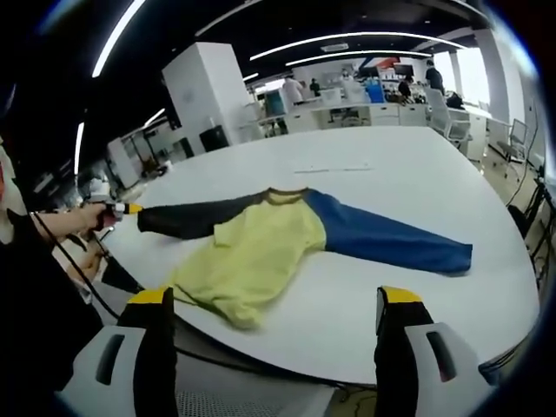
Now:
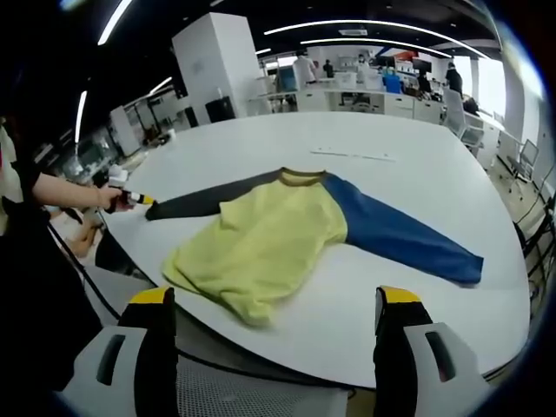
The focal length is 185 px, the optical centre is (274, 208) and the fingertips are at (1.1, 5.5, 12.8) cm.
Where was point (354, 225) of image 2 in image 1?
[333, 233]
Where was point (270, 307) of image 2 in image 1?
[255, 310]
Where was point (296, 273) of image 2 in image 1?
[279, 279]
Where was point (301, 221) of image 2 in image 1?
[284, 235]
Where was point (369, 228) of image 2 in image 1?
[348, 234]
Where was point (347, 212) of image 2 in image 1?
[327, 222]
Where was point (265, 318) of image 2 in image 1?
[251, 319]
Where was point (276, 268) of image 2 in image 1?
[261, 276]
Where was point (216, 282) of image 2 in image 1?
[209, 292]
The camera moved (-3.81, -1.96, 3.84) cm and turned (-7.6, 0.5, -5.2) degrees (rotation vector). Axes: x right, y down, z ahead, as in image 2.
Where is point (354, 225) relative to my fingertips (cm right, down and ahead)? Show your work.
In image 1: (333, 233)
Lens distortion: too large to triangulate
Estimated depth ≈ 32.2 cm
Right of the camera ≈ 15.1 cm
Down from the camera ≈ 3.1 cm
Offset = (right, down, depth) − fingertips = (15.1, 3.1, 32.2) − (1.1, 5.5, 12.8) = (14.0, -2.4, 19.4) cm
Between the fingers? no
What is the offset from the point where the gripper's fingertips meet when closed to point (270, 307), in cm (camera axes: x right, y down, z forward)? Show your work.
In image 1: (255, 310)
Lens distortion: too large to triangulate
Estimated depth ≈ 23.9 cm
Right of the camera ≈ -0.6 cm
Down from the camera ≈ 14.2 cm
Offset = (right, down, depth) − fingertips = (-0.6, 14.2, 23.9) − (1.1, 5.5, 12.8) = (-1.7, 8.7, 11.1) cm
Between the fingers? no
